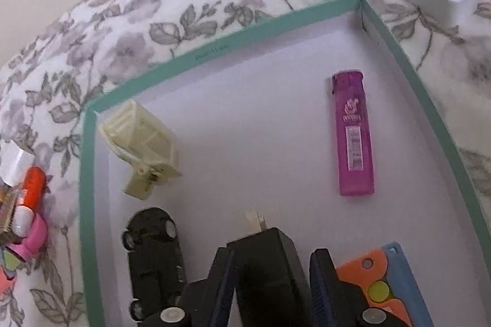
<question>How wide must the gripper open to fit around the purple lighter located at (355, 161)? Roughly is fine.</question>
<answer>The purple lighter located at (355, 161) measures 2 centimetres across.</answer>
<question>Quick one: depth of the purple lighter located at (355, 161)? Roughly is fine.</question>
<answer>Along the camera's viewing axis, the purple lighter located at (355, 161) is 17 centimetres out.</answer>
